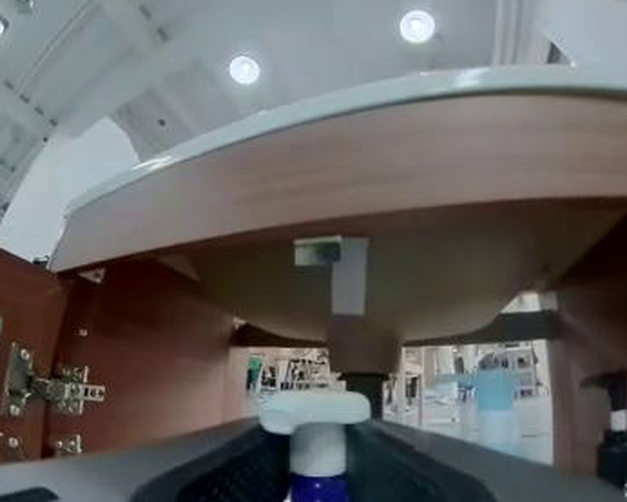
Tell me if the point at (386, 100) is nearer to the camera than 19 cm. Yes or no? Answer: yes
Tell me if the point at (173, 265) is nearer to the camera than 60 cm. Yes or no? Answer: yes
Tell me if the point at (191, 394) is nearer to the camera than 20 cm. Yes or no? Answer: no
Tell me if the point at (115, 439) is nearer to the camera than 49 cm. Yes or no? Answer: yes
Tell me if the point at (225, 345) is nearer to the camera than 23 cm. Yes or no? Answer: no
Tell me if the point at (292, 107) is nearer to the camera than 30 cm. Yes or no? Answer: yes
